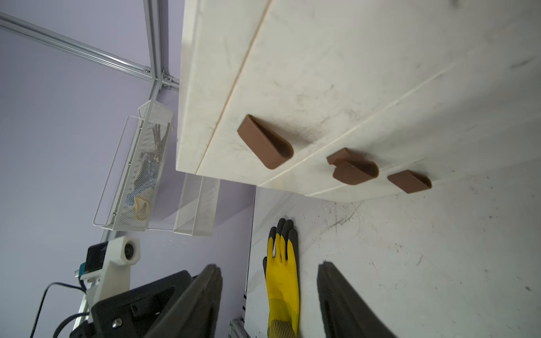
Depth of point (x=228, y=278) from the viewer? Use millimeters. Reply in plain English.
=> Point (x=228, y=278) has a depth from the camera of 635 millimeters.
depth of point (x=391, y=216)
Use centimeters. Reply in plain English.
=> Point (x=391, y=216) has a depth from the camera of 23.8 centimeters.
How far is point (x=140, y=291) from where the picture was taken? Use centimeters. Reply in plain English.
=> From the lens, point (x=140, y=291) is about 18.7 centimeters away.
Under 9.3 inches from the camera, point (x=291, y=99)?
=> yep
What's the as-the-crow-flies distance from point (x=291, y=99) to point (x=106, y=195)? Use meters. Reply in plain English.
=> The segment joining point (x=291, y=99) and point (x=106, y=195) has a length of 0.655 meters.
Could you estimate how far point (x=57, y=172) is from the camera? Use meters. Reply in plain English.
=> Looking through the camera, point (x=57, y=172) is about 0.523 meters away.
